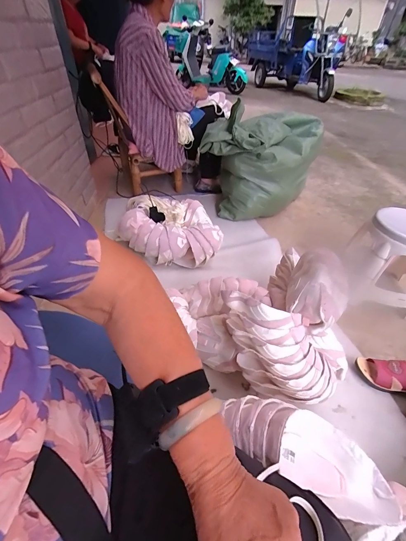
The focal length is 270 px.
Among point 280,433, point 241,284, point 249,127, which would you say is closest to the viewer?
point 280,433

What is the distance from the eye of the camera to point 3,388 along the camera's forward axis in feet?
0.530

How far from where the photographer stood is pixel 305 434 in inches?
18.96

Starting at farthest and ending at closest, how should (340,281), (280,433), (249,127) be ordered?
(249,127), (340,281), (280,433)

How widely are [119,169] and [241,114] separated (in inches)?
33.52

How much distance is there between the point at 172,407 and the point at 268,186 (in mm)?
1239

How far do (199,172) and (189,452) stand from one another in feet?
5.911

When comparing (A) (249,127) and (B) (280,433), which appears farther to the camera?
(A) (249,127)

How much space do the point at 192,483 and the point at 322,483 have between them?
1.162ft

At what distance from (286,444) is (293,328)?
243mm

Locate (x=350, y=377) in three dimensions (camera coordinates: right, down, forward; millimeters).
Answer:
(430, 312, 782)

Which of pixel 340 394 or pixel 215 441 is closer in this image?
pixel 215 441

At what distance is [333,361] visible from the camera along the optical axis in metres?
0.718

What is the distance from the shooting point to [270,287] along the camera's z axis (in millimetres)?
879

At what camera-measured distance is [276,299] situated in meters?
0.804

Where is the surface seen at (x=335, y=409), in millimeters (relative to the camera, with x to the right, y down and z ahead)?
(365, 383, 735)

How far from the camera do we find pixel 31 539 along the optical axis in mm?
187

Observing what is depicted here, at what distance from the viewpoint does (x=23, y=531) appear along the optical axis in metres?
0.186

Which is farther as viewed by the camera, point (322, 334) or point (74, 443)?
point (322, 334)

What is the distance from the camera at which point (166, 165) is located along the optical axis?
1.424 metres

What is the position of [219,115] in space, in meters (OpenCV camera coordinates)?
(0.089, -0.829, 1.427)

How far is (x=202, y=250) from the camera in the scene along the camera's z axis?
1055mm

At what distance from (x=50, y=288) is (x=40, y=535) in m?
0.176
